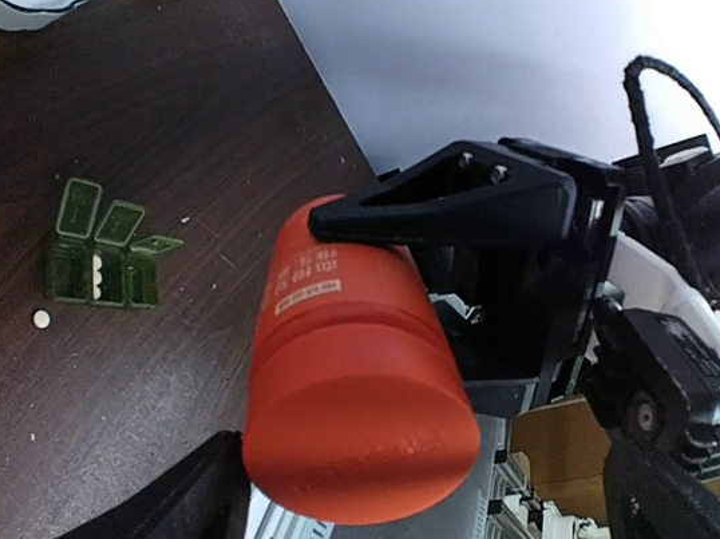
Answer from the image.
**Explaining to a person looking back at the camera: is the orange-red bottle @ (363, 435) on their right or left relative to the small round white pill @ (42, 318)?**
left

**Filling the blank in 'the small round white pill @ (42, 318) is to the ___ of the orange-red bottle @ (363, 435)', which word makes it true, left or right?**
left

